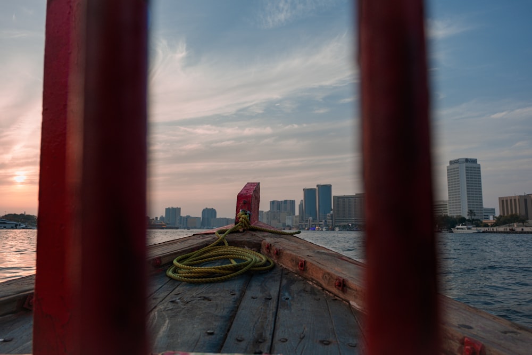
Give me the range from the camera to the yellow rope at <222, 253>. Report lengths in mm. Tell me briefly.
About 2413 millimetres from the camera.
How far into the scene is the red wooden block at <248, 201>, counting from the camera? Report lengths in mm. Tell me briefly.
Roughly 3208 millimetres.
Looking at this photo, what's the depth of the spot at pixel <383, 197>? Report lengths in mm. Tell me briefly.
778 millimetres, roughly.
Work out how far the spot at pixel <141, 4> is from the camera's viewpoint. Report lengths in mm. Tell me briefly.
About 836 millimetres.
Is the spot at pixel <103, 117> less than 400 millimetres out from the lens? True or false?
false
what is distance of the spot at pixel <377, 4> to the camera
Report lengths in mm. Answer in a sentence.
I'd estimate 782 millimetres.
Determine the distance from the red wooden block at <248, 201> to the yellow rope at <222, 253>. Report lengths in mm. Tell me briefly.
Around 830 millimetres.
